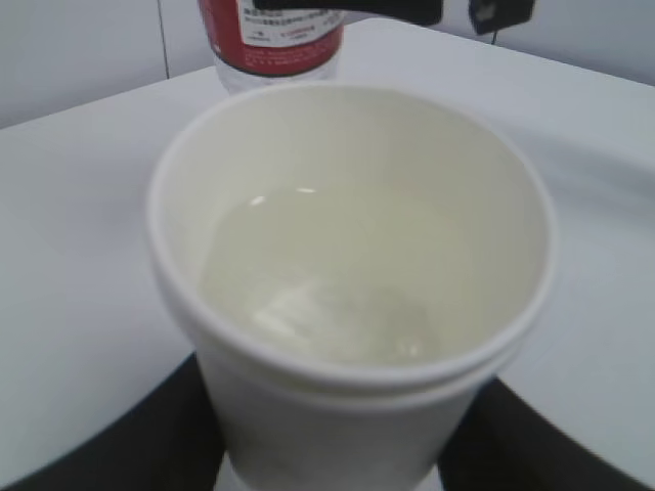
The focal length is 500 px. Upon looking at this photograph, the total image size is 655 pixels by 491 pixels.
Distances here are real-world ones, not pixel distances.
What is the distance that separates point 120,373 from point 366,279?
124 mm

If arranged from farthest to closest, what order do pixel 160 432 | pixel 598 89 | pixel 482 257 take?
pixel 598 89 > pixel 482 257 > pixel 160 432

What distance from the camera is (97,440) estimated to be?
0.245 ft

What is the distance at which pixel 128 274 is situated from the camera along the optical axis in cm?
25.0

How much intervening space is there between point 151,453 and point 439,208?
74mm

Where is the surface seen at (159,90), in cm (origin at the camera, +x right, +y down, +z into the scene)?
(-15.3, -12.6, 46.1)

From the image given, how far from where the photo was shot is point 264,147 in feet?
0.357

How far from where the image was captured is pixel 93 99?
0.468m

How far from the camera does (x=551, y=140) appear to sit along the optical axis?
450mm

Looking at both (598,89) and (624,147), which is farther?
(598,89)

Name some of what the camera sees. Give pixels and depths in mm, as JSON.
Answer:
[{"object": "cup", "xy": [348, 410], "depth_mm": 68}]

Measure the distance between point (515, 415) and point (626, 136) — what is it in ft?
1.570

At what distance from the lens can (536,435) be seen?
3.18 inches

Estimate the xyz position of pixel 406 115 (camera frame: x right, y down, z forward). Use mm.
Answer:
(17, -24, 107)

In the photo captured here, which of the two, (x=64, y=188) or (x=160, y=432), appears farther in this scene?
(x=64, y=188)

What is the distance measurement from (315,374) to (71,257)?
0.232 m

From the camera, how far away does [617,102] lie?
0.559 metres

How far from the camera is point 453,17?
76.5 centimetres
